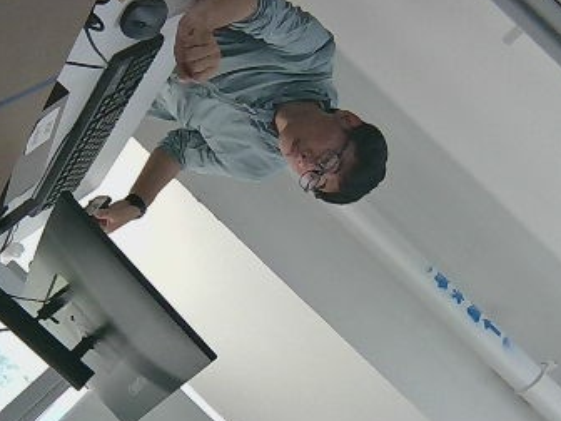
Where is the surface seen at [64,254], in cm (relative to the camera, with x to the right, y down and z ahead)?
(-32.6, 6.6, 115.2)

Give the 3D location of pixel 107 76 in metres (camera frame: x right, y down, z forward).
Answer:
(-0.286, -0.222, 1.285)

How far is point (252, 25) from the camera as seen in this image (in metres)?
1.503

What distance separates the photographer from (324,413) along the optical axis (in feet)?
8.792

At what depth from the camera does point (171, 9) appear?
1316 millimetres

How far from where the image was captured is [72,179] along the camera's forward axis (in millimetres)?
1553

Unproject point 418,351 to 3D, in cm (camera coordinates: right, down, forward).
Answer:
(46.0, 47.3, 260.3)

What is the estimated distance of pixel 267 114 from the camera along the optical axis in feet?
5.585

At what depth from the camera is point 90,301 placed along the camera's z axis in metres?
1.185

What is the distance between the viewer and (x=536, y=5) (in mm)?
571

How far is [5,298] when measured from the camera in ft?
4.007

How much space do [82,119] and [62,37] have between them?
592 millimetres

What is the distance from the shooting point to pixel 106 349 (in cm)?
125.9
